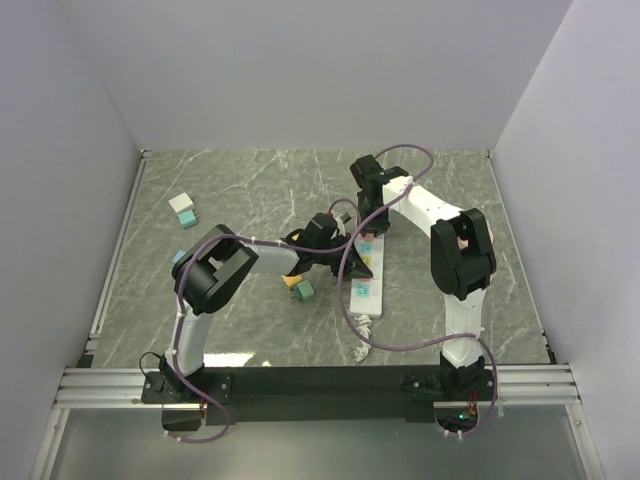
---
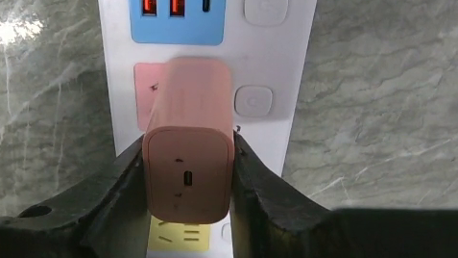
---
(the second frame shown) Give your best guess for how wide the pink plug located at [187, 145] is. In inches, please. About 1.1 in, judging by the image.
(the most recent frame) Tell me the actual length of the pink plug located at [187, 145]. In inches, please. close to 2.3 in
